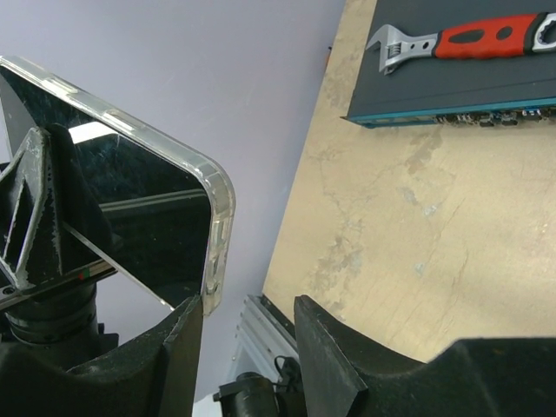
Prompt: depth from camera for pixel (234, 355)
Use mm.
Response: 805 mm.

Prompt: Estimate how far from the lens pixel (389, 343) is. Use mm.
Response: 467 mm.

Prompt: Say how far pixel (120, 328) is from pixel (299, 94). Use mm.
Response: 556 mm.

